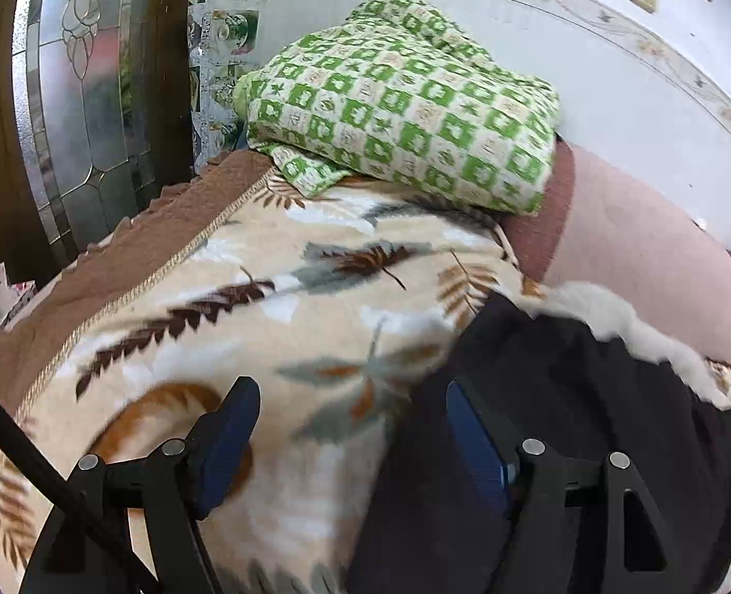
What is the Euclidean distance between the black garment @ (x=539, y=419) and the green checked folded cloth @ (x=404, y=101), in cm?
40.5
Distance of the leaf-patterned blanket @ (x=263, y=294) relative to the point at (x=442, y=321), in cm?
19.7
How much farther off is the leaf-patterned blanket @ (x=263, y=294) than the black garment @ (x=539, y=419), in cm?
16.6
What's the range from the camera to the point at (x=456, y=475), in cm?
15.8
